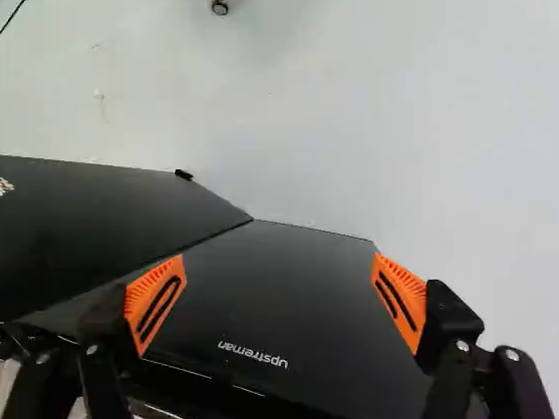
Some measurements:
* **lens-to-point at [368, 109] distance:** 87.8 cm.
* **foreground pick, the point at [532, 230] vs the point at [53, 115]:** The point at [532, 230].
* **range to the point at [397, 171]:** 87.6 cm.
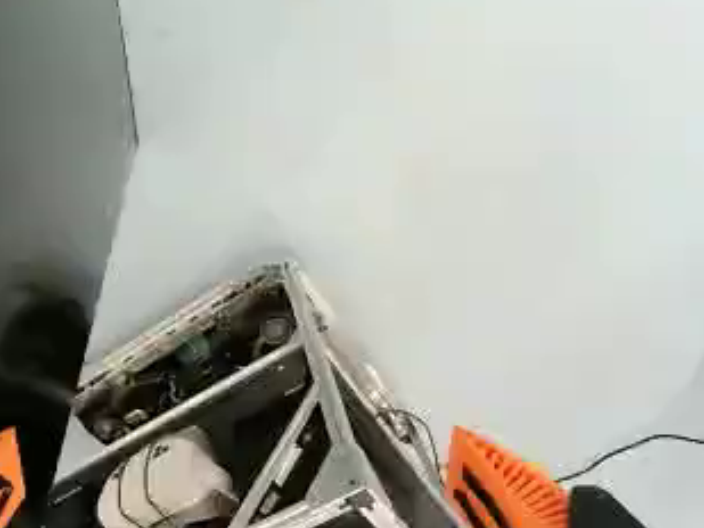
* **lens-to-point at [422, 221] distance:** 103.2 cm.
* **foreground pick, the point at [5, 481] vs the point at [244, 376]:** The point at [5, 481].
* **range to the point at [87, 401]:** 94.0 cm.
